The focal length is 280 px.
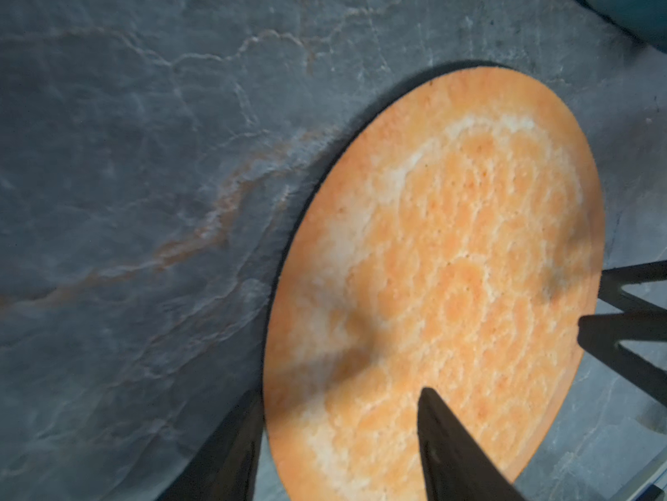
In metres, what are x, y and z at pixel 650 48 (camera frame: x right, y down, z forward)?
(0.195, -0.117, 0.172)

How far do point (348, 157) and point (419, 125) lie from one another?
1.20 inches

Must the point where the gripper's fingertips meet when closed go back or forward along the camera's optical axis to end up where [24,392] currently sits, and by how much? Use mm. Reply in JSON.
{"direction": "back", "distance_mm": 25}

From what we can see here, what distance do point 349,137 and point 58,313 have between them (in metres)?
0.10

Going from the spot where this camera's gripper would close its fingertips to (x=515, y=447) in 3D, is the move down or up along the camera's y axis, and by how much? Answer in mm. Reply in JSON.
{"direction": "down", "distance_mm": 56}

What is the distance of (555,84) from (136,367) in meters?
0.21

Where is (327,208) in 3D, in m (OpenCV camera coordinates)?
(-0.002, -0.013, 0.093)

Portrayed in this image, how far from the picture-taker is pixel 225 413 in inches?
3.71

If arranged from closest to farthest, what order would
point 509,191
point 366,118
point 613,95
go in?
point 366,118 < point 509,191 < point 613,95

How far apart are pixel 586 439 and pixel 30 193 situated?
35.3 centimetres

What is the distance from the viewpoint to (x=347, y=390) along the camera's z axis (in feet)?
0.35

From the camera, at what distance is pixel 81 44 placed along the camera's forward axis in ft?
0.21

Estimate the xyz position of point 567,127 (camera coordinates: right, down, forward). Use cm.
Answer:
(11.6, -5.7, 13.8)

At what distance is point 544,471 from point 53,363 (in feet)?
0.94

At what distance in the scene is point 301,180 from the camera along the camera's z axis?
0.09m

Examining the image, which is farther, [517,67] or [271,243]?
[517,67]

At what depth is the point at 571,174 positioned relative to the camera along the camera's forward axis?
145mm

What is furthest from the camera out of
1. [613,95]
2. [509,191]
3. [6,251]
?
[613,95]

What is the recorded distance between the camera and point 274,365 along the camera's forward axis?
0.09 meters

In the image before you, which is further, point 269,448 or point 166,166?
point 269,448

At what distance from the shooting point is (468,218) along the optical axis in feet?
0.38

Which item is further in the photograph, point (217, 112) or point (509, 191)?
point (509, 191)

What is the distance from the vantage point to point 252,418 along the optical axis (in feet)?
0.28

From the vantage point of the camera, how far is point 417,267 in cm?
11.1

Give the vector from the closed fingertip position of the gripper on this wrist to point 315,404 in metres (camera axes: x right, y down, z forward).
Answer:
(-0.006, 0.003, 0.006)

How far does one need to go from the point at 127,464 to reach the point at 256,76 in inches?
4.50

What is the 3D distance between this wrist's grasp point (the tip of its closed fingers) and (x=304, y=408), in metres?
0.01
